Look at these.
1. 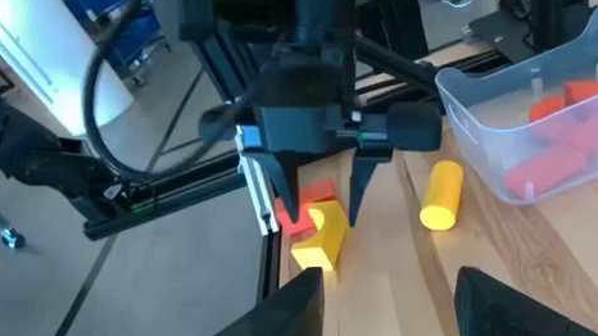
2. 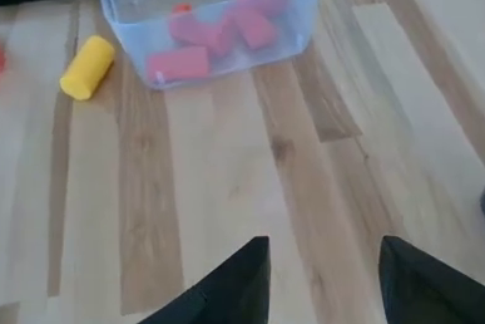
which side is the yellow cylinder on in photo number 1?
right
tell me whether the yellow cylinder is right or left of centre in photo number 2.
left
